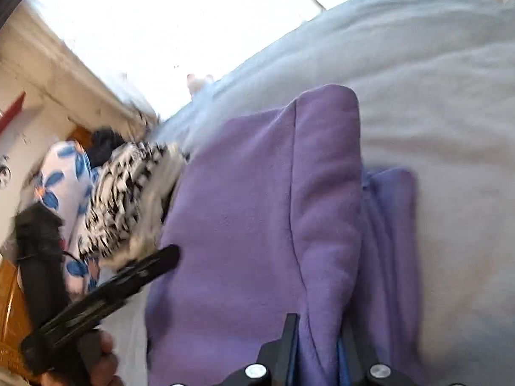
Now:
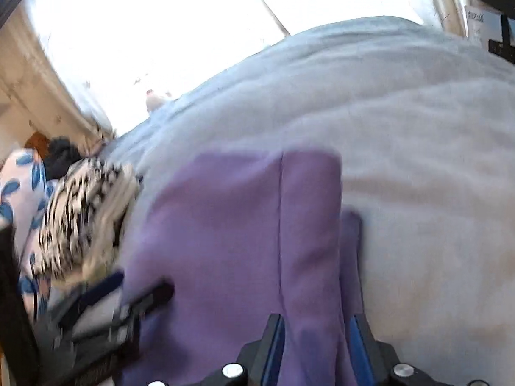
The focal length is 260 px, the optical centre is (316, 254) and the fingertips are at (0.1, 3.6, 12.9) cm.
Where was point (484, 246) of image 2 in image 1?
out of view
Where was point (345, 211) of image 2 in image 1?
[397, 170]
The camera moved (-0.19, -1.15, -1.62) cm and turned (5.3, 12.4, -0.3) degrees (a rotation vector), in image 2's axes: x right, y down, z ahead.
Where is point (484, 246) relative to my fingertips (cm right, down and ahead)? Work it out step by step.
In image 1: out of view, so can't triangulate
Depth: about 19.6 cm
Right of the camera: about 14.9 cm
Down from the camera: about -0.7 cm
Offset = (right, down, depth) - fingertips = (14.9, -0.7, 19.6) - (0.1, 3.6, 12.9) = (14.8, -4.3, 6.7) cm
Is that point where the fingertips would close? no
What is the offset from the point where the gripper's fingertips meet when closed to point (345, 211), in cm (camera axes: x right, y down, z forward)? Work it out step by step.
In image 1: (397, 170)
Lens distortion: too large to triangulate
Depth: about 25.3 cm
Right of the camera = (x - centre x) * depth / focal length = (345 - 316) * 25.3 / 260 = 2.8 cm
Down from the camera = (y - centre y) * depth / focal length = (211 - 254) * 25.3 / 260 = -4.2 cm
Offset = (right, down, depth) - fingertips = (2.8, -4.2, 25.3) - (0.1, 3.6, 12.9) = (2.7, -7.8, 12.4) cm
Is that point where the fingertips would close? no
